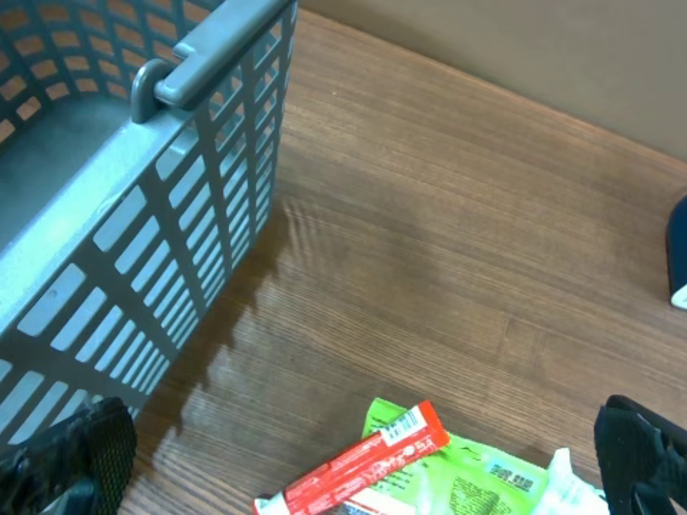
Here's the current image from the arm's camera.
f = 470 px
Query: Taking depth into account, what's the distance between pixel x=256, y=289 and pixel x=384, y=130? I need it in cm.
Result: approx. 22.5 cm
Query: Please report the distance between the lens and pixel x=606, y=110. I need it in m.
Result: approx. 0.524 m
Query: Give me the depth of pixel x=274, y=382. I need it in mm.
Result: approx. 384 mm
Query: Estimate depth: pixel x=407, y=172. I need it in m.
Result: approx. 0.486 m
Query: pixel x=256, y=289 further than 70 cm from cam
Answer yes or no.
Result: no
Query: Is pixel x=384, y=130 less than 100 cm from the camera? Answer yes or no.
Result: yes
